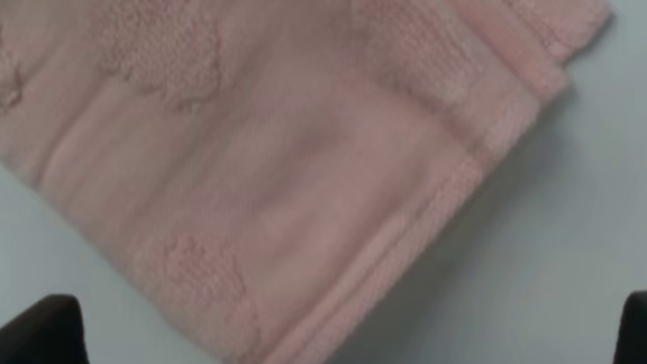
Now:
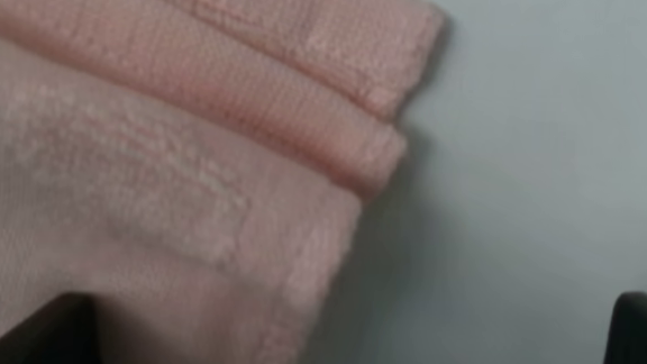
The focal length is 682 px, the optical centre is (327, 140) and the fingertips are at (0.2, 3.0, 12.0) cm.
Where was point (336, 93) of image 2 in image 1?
[534, 35]
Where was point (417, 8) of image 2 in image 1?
out of view
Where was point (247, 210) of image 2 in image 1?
[482, 75]
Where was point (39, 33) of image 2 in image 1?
out of view
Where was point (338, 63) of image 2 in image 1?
[538, 18]
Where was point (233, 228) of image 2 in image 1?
[469, 84]
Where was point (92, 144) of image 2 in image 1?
[407, 4]
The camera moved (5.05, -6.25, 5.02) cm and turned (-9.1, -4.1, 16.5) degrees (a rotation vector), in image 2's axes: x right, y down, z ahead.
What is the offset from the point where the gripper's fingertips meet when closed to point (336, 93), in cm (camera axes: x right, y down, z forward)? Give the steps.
Same point in image 1: (534, 35)
Lens distortion: small
Without the rotation = (534, 35) rotated by (9.1, 4.1, -16.5) degrees = (541, -149)
Parallax in y = -149 - 93 = -242 px
Pixels from centre = -149 - 140 = -289 px
Depth = (focal length · move down - pixels from centre · move ahead) / parallax = (682 · (-6.25) - (-289) · 5.02) / (-242) = (-4262.5 - (-1450.78)) / (-242) = -2811.72 / (-242) = 11.6 cm
Right of the camera = (x - centre x) · depth / focal length = (336 - 327) · 11.6 / 682 = 0.2 cm
Down from the camera = (y - centre y) · depth / focal length = (93 - 140) · 11.6 / 682 = -0.8 cm
Offset = (right, down, depth) - fingertips = (0.2, -0.8, 11.6) - (0.2, 3.0, 12.0) = (0.0, -3.8, -0.4) cm
Would the fingertips close on that exact spot? no
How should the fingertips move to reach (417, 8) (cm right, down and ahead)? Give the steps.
Same point in image 1: out of view, so can't triangulate
Depth ≈ 11.5 cm
Right of the camera = (x - centre x) · depth / focal length = (417 - 327) · 11.5 / 682 = 1.5 cm
Down from the camera = (y - centre y) · depth / focal length = (8 - 140) · 11.5 / 682 = -2.2 cm
Offset = (right, down, depth) - fingertips = (1.5, -2.2, 11.5) - (0.2, 3.0, 12.0) = (1.3, -5.2, -0.5) cm
Would the fingertips close on that exact spot? no
